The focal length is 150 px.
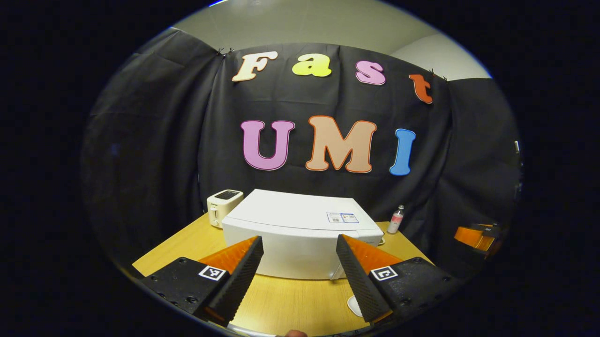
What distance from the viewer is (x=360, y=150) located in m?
0.702

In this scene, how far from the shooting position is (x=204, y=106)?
784 mm

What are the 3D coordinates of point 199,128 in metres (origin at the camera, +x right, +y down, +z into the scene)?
(-0.668, -0.328, 0.797)

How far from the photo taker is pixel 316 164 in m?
0.738

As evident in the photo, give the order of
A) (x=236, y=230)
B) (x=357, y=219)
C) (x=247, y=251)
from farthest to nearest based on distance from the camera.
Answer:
(x=357, y=219)
(x=236, y=230)
(x=247, y=251)

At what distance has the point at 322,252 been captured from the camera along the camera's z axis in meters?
0.300

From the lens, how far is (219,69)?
2.562ft

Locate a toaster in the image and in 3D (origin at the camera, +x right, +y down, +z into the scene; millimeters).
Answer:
(224, 207), at (-337, 182, 593)

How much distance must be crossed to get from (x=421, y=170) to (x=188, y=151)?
1407 millimetres

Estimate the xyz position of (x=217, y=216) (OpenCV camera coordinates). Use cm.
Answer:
(-37.5, 23.5, 58.4)

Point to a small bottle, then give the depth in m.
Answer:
(396,219), 0.586 m

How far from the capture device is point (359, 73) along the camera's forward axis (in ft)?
2.168

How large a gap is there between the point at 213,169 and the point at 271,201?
0.593 meters

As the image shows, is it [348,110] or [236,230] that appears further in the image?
[348,110]

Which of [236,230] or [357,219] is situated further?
[357,219]

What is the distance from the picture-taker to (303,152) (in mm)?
748

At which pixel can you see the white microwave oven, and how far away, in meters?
[300,234], 0.295 meters

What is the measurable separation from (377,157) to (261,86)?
811mm

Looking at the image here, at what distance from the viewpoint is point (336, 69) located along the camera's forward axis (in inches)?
26.96

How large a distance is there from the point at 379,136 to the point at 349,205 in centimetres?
47.5

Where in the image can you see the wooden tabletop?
[290,300]
